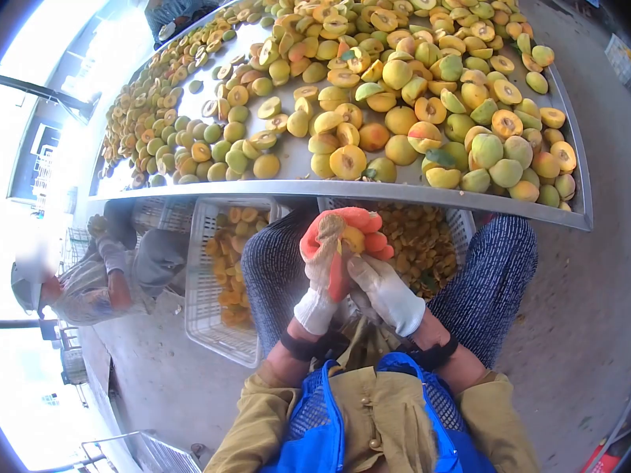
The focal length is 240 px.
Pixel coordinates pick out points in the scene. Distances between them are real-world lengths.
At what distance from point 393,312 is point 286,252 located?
0.229m

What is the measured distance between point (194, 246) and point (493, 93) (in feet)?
3.128

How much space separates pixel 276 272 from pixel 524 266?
40.4 centimetres

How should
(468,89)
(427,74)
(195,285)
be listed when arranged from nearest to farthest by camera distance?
(468,89), (427,74), (195,285)

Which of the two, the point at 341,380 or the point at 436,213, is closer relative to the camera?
the point at 341,380

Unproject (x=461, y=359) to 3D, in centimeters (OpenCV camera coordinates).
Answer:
(20.5, 17.3, 26.3)

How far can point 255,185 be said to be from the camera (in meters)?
0.494

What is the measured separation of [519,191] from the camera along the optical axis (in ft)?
0.942

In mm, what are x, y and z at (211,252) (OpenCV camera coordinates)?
(-384, 56, 839)

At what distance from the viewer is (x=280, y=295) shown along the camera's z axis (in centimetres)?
42.5

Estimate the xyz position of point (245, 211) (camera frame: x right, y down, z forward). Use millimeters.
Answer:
(-248, -89, 828)

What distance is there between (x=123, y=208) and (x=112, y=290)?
564 mm

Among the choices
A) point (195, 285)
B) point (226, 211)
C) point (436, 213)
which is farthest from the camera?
point (226, 211)

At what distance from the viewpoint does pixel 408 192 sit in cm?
35.1

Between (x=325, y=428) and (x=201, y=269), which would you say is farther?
(x=201, y=269)

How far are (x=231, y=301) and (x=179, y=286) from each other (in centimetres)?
46.3

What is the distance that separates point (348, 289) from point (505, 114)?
0.405 m

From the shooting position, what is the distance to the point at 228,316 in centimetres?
90.3

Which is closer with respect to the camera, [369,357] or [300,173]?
[369,357]

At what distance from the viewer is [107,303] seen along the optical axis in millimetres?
551

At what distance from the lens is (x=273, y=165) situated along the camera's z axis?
1.654 ft

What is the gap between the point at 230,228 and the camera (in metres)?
0.903

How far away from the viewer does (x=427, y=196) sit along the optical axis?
34.0cm
